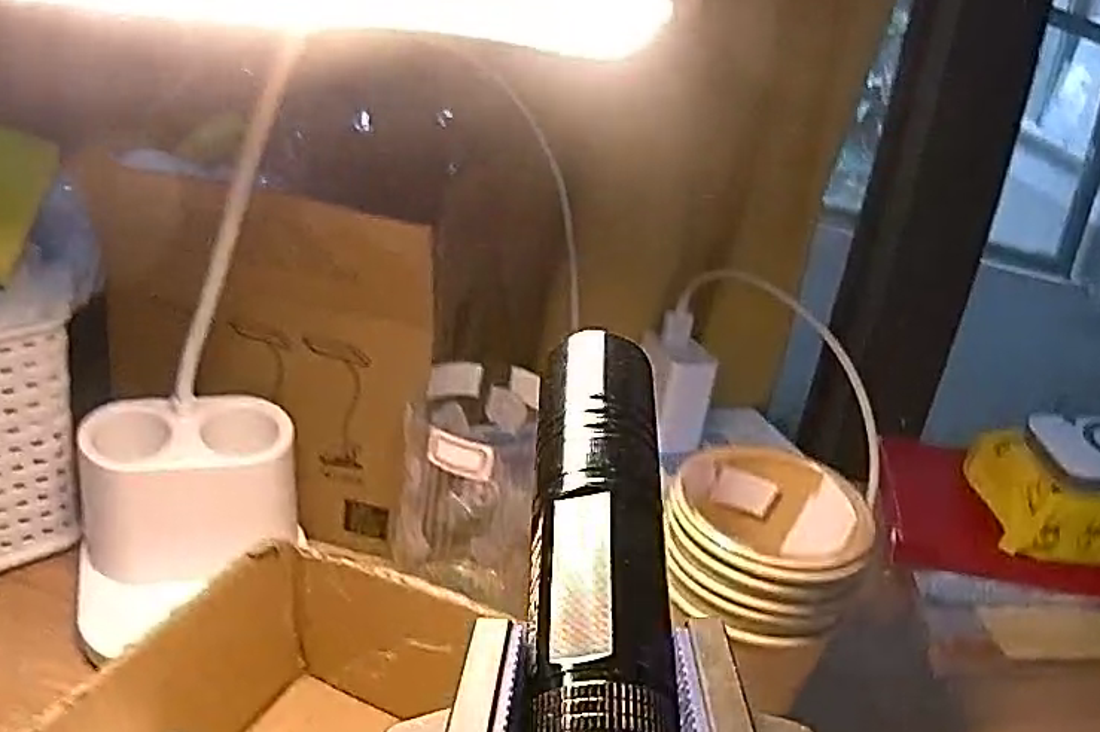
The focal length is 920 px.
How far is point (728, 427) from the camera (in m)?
0.514
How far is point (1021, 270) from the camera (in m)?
2.101
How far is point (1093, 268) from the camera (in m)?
2.046
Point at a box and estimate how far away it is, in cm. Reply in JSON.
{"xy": [296, 661], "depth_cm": 32.7}
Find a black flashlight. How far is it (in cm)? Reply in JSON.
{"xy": [603, 720], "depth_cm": 10.5}
